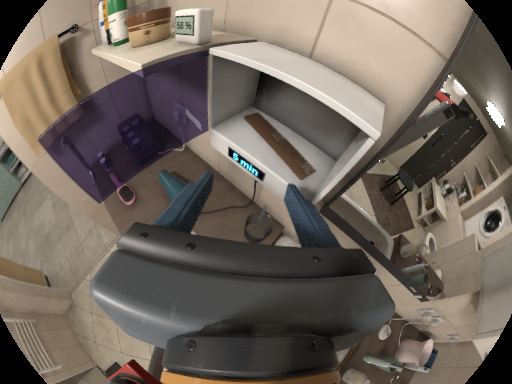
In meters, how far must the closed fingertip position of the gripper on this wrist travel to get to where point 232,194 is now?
0.473

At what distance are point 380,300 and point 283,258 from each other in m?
0.050

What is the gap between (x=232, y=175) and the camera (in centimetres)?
65.3

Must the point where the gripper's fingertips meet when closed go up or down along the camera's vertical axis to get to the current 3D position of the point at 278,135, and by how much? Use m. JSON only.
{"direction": "up", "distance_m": 0.099}

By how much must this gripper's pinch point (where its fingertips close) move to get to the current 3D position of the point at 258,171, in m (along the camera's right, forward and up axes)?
(0.012, 0.077, 0.028)

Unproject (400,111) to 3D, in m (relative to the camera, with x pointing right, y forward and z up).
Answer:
(0.215, 0.170, 0.120)

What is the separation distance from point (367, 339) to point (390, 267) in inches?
17.73

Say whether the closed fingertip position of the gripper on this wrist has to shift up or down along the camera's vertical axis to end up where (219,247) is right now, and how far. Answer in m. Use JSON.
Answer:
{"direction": "down", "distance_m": 0.031}

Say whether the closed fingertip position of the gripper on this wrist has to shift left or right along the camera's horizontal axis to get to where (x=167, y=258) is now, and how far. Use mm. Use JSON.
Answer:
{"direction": "left", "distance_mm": 28}

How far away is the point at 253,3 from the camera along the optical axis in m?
0.170

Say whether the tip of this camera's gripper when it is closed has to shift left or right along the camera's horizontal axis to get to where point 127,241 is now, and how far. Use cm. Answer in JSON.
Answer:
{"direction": "left", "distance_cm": 5.0}

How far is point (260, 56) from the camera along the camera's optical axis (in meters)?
0.162

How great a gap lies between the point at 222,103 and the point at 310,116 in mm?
159

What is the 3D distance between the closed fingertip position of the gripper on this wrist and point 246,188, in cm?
44.0

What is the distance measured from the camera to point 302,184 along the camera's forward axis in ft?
0.865

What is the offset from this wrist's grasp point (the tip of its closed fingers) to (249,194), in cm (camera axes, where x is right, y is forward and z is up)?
(-1.8, 45.6, -1.6)

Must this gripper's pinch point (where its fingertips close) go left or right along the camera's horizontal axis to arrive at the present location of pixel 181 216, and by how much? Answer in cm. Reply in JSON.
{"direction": "left", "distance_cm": 4.2}

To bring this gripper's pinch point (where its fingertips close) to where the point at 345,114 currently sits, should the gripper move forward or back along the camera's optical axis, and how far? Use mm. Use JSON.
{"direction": "back", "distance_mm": 76}

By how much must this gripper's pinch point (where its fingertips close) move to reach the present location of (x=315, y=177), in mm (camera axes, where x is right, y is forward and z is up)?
(108, 68, 18)

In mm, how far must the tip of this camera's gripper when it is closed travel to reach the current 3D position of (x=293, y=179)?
89
